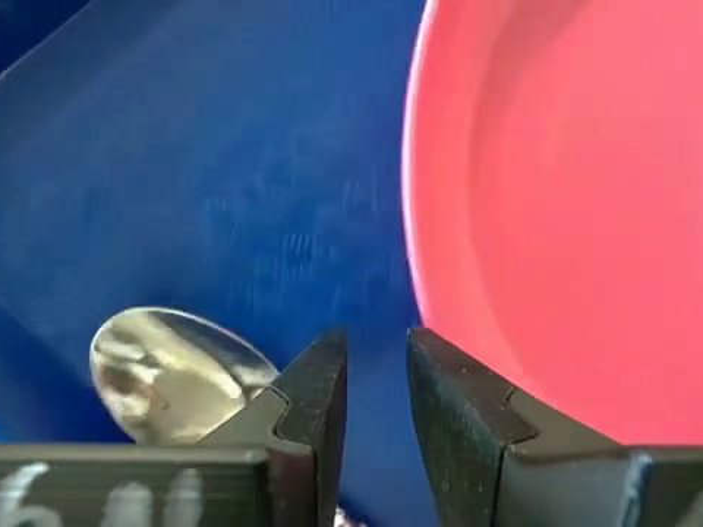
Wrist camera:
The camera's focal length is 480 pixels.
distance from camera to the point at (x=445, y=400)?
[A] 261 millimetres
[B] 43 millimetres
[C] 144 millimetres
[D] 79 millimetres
D
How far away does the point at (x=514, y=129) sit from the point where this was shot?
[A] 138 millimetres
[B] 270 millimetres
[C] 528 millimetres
A
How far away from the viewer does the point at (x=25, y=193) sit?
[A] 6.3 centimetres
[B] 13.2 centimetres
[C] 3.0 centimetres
B
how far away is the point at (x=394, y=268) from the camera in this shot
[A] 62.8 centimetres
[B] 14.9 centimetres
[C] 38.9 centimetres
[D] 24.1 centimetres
B
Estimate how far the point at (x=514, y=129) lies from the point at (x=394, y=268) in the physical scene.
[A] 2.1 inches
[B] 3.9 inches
A
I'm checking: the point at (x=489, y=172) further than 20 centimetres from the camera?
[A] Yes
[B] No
B
